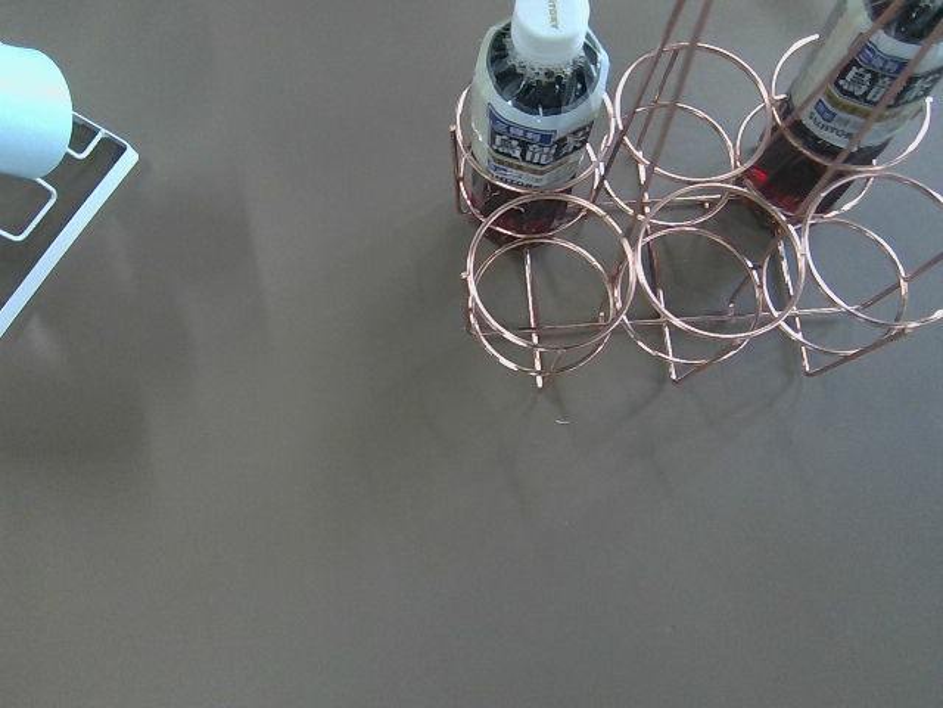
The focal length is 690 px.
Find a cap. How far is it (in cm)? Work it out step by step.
Pixel: (548, 28)
Opposite edges: (512, 32), (585, 32)
Apparent size = 585 - 512 = 73 px
Real size ≈ 2.9 cm
Distance = focal length * real size / apparent size = 690 * 2.9 / 73 = 27.4 cm
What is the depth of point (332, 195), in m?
0.48
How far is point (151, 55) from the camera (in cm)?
51.3
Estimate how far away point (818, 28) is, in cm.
51.7
